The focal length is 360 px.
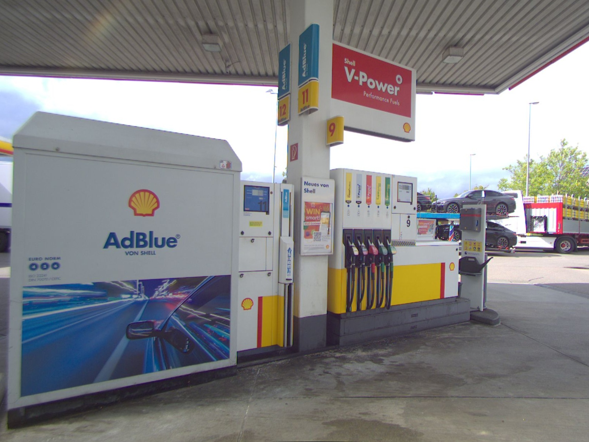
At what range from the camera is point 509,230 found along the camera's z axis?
66.6ft

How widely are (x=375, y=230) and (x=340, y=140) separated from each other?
1291mm

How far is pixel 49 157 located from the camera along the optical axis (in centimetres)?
292

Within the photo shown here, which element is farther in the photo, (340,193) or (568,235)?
(568,235)

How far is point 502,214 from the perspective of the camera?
1979 cm

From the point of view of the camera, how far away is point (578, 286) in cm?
932

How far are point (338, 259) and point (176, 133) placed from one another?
2.27m

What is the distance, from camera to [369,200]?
4.64 meters

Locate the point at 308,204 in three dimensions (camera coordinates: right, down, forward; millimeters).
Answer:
(166, -177, 4202)

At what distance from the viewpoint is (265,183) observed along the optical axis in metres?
3.98

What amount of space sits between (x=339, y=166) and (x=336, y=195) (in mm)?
352

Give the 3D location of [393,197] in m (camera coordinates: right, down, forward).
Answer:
(1.34, -0.30, 4.84)

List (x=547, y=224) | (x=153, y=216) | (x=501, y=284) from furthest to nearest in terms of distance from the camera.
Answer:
(x=547, y=224)
(x=501, y=284)
(x=153, y=216)

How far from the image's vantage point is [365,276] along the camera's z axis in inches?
182

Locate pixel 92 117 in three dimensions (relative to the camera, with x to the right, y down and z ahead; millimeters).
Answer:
(-1652, -813, 3102)

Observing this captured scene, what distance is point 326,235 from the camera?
4365mm

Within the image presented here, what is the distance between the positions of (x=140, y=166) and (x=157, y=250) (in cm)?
72

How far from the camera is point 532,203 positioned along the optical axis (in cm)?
2269

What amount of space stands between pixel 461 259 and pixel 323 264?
292cm

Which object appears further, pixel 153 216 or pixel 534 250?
pixel 534 250

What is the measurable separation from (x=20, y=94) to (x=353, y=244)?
3.42 metres

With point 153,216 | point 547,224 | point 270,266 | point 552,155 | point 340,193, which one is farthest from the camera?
point 552,155

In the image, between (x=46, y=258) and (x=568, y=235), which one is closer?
(x=46, y=258)
